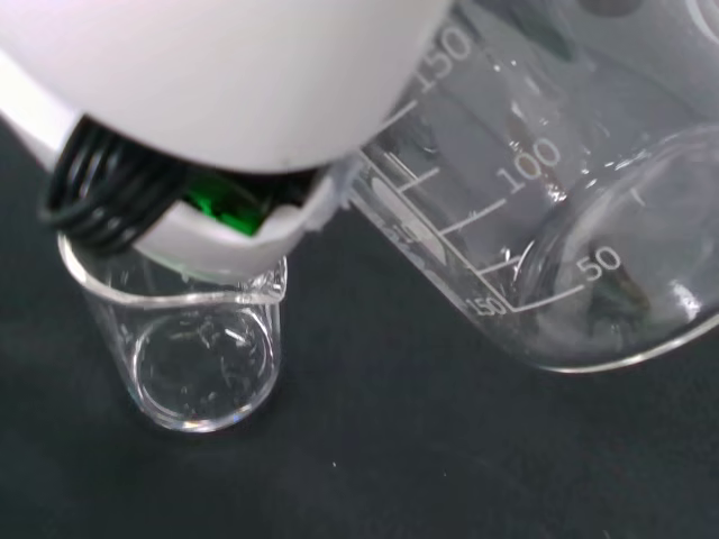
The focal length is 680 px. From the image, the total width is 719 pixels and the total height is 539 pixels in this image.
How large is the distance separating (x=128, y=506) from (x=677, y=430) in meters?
0.223

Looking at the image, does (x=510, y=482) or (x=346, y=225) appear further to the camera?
(x=346, y=225)

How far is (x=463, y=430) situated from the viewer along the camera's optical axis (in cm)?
28.5

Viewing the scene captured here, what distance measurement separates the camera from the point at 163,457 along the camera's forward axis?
26.9 cm

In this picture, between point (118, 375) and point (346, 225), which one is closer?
point (118, 375)

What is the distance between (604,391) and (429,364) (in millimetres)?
77

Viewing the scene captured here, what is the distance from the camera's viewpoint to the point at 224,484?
0.265 m

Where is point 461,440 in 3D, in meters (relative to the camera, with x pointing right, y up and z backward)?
(0.040, -0.070, -0.282)

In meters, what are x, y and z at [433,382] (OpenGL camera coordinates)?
(0.030, -0.048, -0.296)

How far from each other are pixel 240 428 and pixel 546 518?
0.409ft

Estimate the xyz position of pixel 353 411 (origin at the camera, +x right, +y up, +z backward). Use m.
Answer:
(-0.004, -0.059, -0.286)

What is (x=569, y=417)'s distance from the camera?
292 mm

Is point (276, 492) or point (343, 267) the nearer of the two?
point (276, 492)

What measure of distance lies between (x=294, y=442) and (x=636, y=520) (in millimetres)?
136

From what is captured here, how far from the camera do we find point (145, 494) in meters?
0.261

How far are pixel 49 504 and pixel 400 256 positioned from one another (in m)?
0.181

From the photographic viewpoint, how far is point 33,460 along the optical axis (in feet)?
0.870

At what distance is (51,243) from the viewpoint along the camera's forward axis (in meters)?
0.322

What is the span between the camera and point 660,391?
0.990ft

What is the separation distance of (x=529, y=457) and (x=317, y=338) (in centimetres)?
10.2

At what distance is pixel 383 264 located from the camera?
0.330m
